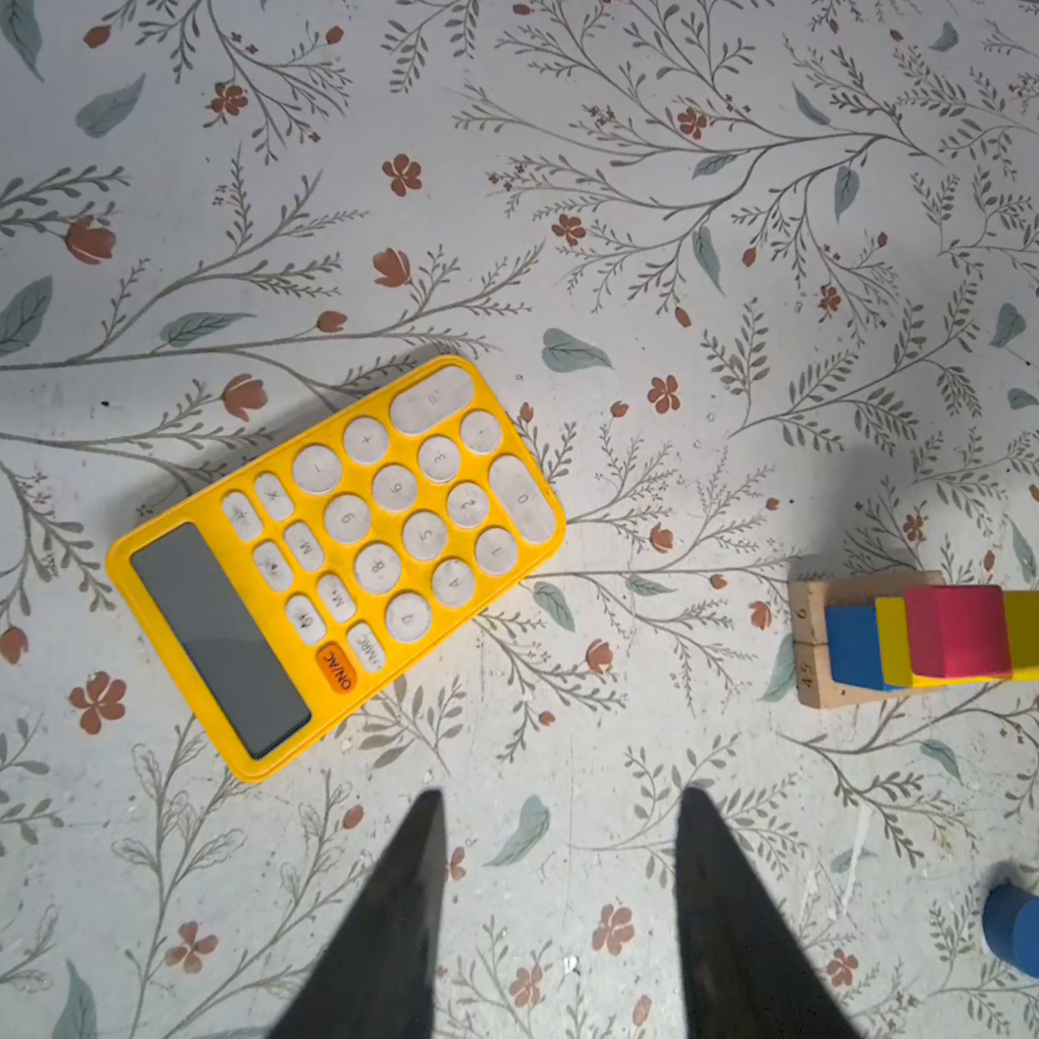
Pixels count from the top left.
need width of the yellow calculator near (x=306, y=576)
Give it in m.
About 0.086 m.

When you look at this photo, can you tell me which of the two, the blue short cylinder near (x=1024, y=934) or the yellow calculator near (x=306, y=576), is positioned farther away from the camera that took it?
The blue short cylinder.

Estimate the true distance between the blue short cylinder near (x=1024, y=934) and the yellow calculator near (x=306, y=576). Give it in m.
About 0.334 m.

